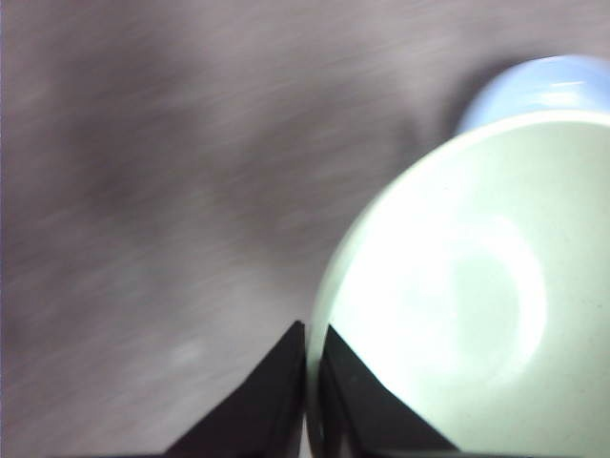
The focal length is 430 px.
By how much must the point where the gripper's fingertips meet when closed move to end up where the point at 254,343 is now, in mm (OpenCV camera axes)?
(-33, 33, 115)

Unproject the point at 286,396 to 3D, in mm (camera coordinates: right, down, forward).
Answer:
(-5, 32, 83)

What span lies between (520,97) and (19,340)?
0.329 m

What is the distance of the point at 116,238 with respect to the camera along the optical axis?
22.6cm

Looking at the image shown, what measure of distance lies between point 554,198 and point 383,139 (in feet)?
0.489

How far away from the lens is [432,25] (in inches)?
11.79

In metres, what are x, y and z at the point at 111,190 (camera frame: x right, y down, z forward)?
(-0.106, -0.021, 0.228)

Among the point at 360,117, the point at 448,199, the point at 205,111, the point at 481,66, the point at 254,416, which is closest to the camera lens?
the point at 254,416

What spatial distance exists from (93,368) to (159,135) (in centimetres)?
12.6

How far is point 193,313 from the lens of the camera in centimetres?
23.1

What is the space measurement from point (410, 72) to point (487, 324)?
0.628 feet

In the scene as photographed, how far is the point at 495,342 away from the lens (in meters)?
0.160

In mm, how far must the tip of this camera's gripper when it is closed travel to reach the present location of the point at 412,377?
52

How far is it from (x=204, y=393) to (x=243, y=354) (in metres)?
0.027

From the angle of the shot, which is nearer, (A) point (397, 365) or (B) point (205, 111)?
(A) point (397, 365)

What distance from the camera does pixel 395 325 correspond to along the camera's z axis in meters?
0.153

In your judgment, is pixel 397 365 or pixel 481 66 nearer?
pixel 397 365

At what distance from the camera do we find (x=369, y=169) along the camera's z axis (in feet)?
0.897

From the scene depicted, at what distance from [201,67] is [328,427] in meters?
0.217

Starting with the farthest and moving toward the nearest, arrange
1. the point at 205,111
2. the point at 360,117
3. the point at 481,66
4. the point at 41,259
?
the point at 481,66 → the point at 360,117 → the point at 205,111 → the point at 41,259

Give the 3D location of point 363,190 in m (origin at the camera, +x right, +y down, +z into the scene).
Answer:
(0.032, -0.025, 0.270)

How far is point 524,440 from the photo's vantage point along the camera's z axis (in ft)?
0.487

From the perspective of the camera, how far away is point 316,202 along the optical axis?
26.0 centimetres

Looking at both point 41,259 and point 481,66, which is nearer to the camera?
point 41,259

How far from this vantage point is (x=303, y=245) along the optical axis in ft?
0.834

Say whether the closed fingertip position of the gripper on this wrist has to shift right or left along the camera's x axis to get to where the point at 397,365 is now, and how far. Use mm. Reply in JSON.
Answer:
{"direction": "right", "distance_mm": 29}

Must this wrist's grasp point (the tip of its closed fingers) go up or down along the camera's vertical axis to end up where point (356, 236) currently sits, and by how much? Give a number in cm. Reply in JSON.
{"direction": "up", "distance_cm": 2.8}
